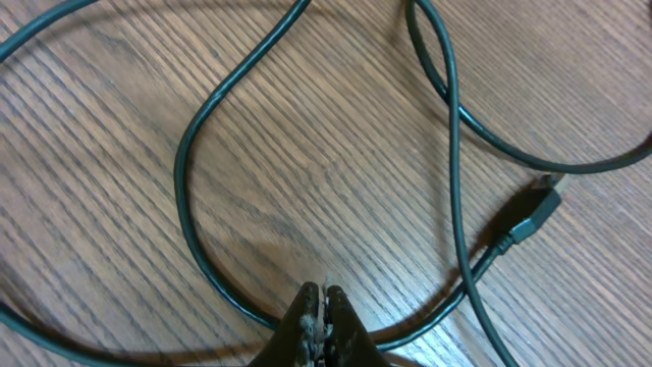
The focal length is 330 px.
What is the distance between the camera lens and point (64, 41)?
0.480ft

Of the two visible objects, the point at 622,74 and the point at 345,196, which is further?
the point at 622,74

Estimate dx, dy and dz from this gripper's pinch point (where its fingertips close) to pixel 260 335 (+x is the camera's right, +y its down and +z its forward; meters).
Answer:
(-0.025, 0.025, 0.031)

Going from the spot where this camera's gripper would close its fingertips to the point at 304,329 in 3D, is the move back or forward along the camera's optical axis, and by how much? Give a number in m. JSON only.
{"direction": "back", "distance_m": 0.029}

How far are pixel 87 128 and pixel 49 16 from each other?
0.052 meters

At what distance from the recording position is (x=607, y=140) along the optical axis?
171 mm

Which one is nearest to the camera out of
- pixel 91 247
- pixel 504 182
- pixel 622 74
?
pixel 91 247

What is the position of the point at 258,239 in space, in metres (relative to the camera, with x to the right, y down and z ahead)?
(-0.028, 0.023, 0.136)

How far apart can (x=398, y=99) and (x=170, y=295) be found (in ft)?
0.430

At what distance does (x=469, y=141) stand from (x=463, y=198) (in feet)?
0.096

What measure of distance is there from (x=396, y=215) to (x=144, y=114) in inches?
4.67

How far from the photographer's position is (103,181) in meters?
0.134

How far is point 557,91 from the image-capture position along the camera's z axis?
0.174 metres

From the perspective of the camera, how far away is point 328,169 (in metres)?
0.147

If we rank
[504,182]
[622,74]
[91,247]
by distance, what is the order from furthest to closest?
1. [622,74]
2. [504,182]
3. [91,247]

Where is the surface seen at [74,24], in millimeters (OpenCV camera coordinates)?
(-115, -72, 149)

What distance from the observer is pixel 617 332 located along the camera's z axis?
0.145 meters

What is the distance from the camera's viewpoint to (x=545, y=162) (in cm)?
15.5

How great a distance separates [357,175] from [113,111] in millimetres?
109

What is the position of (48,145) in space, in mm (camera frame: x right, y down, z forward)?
(-114, -16, 134)

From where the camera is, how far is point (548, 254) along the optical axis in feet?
0.493

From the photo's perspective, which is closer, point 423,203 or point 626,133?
point 423,203

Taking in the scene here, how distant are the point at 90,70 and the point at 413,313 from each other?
0.174 metres

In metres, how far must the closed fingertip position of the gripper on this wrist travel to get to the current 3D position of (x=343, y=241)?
0.047

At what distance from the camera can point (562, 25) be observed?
18.6 cm

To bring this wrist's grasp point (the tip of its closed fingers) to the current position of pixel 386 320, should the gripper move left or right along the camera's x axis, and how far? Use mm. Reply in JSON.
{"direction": "right", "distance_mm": 25}

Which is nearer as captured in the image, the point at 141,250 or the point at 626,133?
the point at 141,250
